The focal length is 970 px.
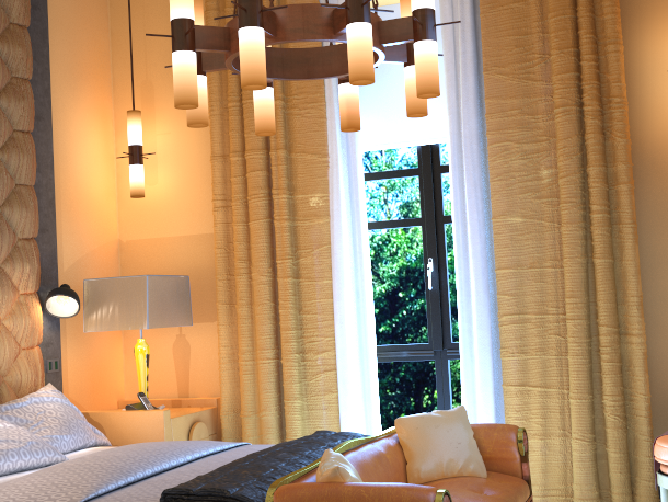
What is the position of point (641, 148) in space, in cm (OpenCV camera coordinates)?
(163, -54, 510)

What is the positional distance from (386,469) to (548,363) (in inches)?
56.3

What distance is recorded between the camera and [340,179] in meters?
5.54

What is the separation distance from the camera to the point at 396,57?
389 centimetres

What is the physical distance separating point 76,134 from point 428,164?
2.13 m

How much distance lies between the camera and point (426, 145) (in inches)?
227

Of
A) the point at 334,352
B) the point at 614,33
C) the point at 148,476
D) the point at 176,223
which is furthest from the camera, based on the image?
the point at 176,223

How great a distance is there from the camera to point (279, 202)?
5.62m

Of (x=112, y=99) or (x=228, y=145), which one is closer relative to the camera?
(x=228, y=145)

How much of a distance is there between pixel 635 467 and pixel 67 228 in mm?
3440

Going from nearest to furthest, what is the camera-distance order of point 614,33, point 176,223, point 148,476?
point 148,476
point 614,33
point 176,223

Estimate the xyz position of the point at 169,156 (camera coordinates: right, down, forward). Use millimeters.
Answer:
(-1034, -595, 6123)

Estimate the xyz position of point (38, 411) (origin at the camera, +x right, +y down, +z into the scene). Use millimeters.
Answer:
(-1492, 812, 4943)

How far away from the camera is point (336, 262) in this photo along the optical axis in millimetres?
5520

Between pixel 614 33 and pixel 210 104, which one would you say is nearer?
pixel 614 33

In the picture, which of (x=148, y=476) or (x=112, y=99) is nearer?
(x=148, y=476)

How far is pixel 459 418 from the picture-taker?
4.41m

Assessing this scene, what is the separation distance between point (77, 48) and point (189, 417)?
92.2 inches

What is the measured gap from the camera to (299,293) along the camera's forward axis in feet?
18.4

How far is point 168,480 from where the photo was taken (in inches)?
150

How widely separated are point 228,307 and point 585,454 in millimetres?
2188

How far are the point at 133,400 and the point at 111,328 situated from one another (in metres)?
0.81

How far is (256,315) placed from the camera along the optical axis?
18.4 ft
